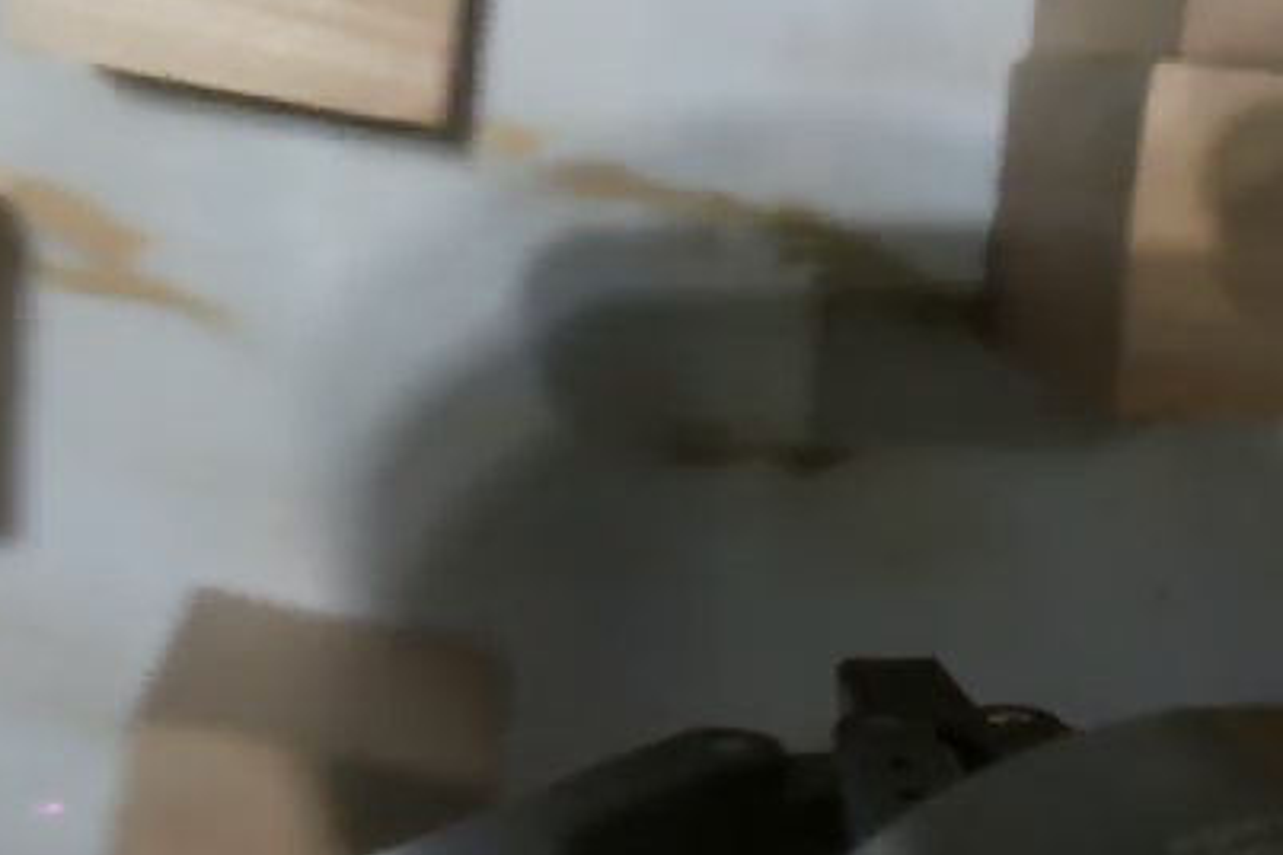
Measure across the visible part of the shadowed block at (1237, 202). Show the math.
Real size ≈ 5.5 cm
Edges: (1220, 412), (1249, 72)
Size in pixels = √((1249 - 1220)² + (412 - 72)²) = 341 px
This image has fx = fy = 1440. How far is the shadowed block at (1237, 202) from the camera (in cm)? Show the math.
Depth = focal length × real size / size in pixels = 1440 × 5.5 / 341 = 23.2 cm
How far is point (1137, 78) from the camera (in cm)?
22.8
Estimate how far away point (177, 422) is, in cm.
27.1
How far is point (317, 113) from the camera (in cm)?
26.3
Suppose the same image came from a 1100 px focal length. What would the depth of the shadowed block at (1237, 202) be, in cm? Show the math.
Depth = focal length × real size / size in pixels = 1100 × 5.5 / 341 = 17.7 cm
